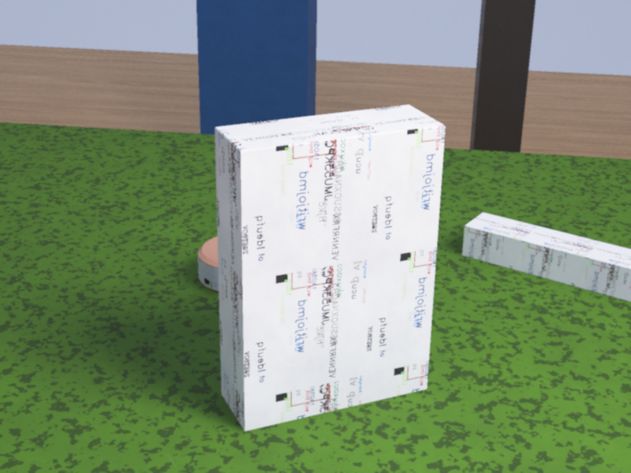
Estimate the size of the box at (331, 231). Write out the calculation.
True span ≈ 24.3 cm
Edge pixels: (329, 115), (336, 409)
Span in pixels = √((336 − 329)² + (409 − 115)²) = 294 px
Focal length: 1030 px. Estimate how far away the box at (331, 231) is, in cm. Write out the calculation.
Depth = focal length × true span ÷ span in pixels = 1030 × 24.3 ÷ 294 = 85.1 cm
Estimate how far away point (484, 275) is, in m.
1.090
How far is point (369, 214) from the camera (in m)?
0.792
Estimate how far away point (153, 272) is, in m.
1.085
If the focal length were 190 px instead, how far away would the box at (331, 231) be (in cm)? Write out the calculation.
Depth = focal length × true span ÷ span in pixels = 190 × 24.3 ÷ 294 = 15.7 cm
